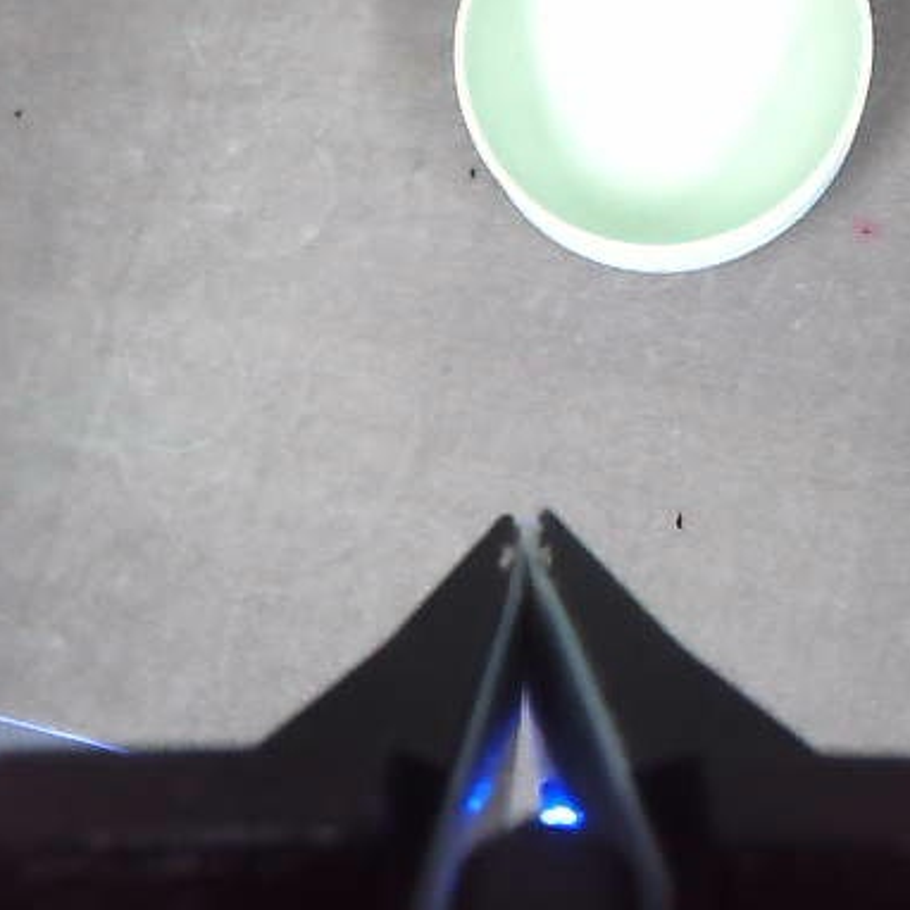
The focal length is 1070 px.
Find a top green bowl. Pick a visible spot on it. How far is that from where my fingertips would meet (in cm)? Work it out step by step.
Where the fingertips would meet: pixel (537, 592), depth ~ 12.3 cm
Top green bowl: pixel (665, 53), depth ~ 43.1 cm
Forward = object depth - fingertip depth = 43.1 - 12.3 = 30.8 cm
Right of the fingertips ~ 5.4 cm
Down from the fingertips ~ -14.3 cm
Straight-line distance = sqrt(forward**2 + right**2 + down**2) = sqrt(30.8**2 + 5.4**2 + (-14.3)**2) = 34.4 cm
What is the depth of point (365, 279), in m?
0.449
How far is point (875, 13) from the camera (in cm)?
43.4
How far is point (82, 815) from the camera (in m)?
0.054
